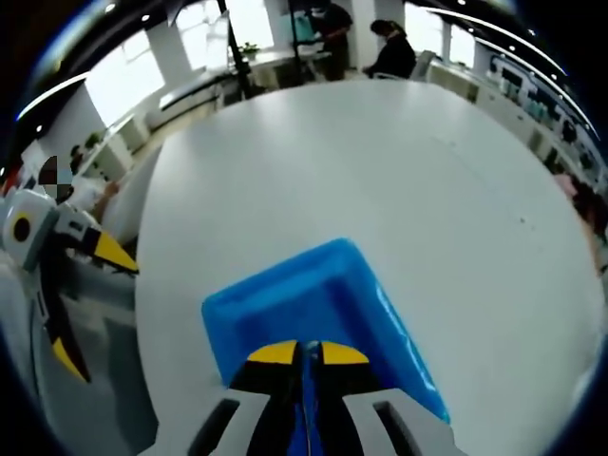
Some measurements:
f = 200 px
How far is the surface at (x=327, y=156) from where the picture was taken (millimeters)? 285 millimeters
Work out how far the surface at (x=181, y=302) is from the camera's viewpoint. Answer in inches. 7.4 inches
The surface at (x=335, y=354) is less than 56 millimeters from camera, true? no
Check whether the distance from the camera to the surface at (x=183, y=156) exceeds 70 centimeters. no
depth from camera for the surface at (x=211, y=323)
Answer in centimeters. 12.7 centimeters
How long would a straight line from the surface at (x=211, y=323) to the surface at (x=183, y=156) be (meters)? 0.398 meters
